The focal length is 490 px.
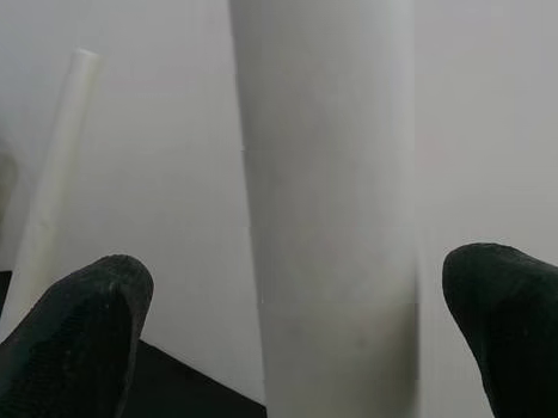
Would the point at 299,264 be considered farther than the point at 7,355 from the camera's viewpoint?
Yes

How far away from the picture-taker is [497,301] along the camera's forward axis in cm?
7.9

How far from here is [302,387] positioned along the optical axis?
0.095 m

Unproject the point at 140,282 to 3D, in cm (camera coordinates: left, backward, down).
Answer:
(2.6, -9.0, 1.4)

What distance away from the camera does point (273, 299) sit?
0.093 metres

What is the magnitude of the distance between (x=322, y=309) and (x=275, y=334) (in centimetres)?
1.1

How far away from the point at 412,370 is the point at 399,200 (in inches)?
1.28

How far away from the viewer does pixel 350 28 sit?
83mm

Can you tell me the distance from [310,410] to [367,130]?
0.055 metres

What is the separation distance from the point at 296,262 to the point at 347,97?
3.1cm

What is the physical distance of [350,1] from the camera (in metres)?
0.082

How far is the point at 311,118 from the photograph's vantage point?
86 mm

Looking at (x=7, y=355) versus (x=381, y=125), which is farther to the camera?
(x=381, y=125)

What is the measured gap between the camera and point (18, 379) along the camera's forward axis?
0.060 m

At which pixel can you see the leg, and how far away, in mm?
[329,221], 88 mm

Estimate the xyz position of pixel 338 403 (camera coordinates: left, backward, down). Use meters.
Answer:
(-0.011, -0.092, 0.037)

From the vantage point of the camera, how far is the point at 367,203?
8.8 centimetres
